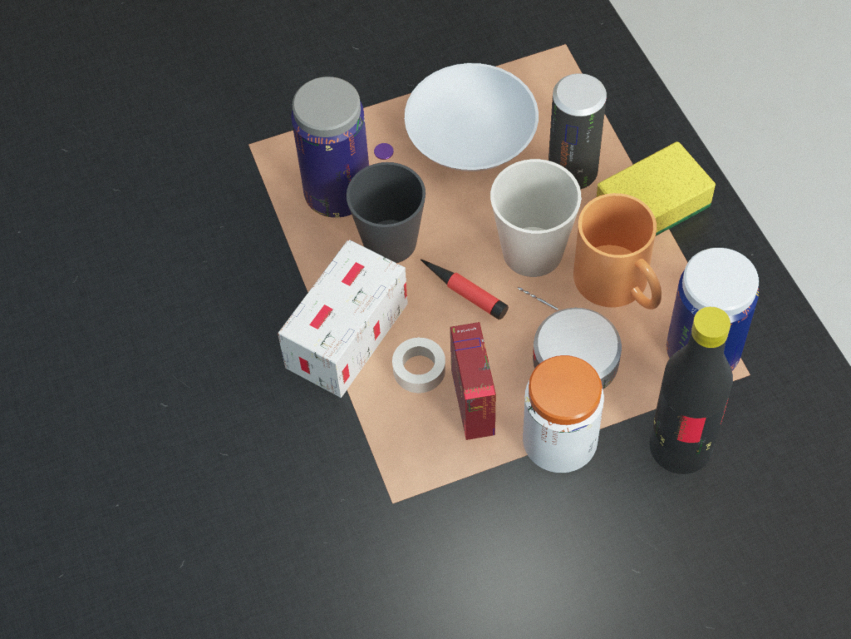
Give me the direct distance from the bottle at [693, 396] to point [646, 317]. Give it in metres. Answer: The 3D distance between the bottle at [693, 396] and point [646, 317] comes to 0.2m.
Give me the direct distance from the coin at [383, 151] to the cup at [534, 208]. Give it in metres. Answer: The 3D distance between the coin at [383, 151] and the cup at [534, 208] comes to 0.2m.
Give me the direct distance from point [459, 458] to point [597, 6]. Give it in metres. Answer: The 3D distance between point [459, 458] and point [597, 6] comes to 0.6m.
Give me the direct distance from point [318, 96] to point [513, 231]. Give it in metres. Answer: The 3D distance between point [318, 96] and point [513, 231] comes to 0.2m.
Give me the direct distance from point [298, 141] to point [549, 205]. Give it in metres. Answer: The 3D distance between point [298, 141] and point [549, 205] comes to 0.3m.
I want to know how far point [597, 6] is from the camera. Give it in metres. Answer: The depth of point [597, 6] is 1.8m.
